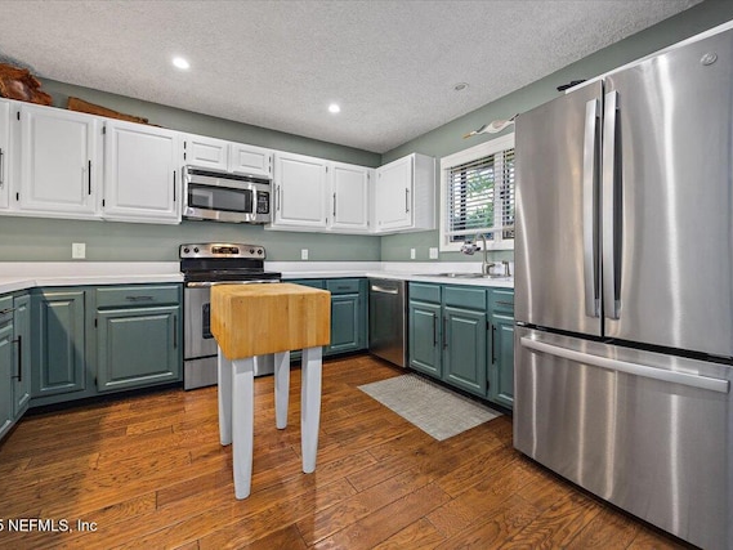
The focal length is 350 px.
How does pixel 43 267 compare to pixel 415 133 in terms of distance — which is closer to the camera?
pixel 43 267

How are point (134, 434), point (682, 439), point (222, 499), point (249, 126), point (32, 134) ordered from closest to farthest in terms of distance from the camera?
point (682, 439)
point (222, 499)
point (134, 434)
point (32, 134)
point (249, 126)

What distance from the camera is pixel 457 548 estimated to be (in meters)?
1.27

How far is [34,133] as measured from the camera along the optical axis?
8.24 feet

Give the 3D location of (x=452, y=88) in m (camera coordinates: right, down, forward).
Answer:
(0.74, -1.59, 2.95)

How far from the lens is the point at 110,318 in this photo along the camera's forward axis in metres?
2.51

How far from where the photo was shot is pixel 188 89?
295 cm

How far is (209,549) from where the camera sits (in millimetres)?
1249

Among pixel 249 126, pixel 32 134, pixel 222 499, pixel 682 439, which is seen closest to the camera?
pixel 682 439

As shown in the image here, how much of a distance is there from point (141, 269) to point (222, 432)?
200 cm

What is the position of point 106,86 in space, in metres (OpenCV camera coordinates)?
(-2.20, -1.59, 2.92)

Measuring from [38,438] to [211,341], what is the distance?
115 cm

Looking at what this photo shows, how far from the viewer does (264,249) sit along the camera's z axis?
3.82m

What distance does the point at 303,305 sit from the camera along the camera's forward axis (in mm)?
1613

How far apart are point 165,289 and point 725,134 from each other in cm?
324

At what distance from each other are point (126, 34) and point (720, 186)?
322 cm

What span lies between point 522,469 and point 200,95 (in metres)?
3.67

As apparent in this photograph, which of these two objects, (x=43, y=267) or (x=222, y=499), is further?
(x=43, y=267)

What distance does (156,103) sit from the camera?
10.5 ft

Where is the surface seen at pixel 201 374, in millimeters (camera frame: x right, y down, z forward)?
(-1363, 820, 2860)

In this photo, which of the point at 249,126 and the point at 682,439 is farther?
the point at 249,126

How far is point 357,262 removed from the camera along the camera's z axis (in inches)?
179

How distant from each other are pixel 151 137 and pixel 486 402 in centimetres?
345
